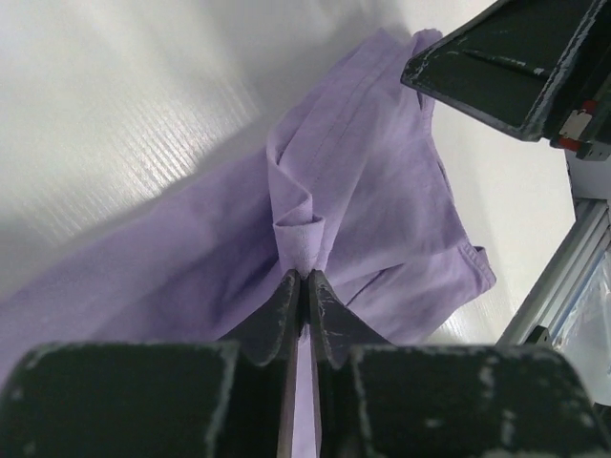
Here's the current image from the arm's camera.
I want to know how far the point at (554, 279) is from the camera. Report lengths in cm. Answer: 43.9 cm or so.
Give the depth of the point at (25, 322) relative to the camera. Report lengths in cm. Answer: The depth is 12.8 cm.
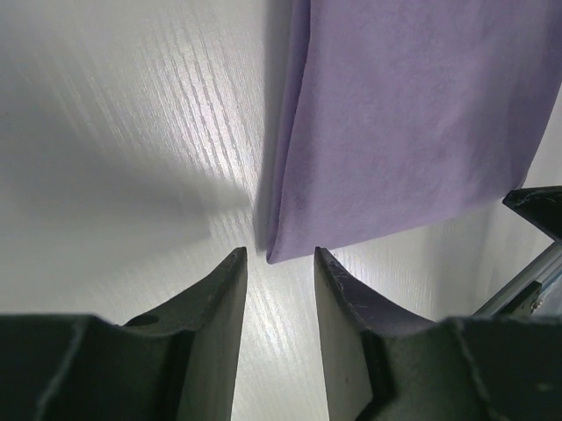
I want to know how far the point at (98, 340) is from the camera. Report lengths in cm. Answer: 3.7 cm or so.
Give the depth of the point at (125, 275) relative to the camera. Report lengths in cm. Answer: The depth is 13.9 cm.
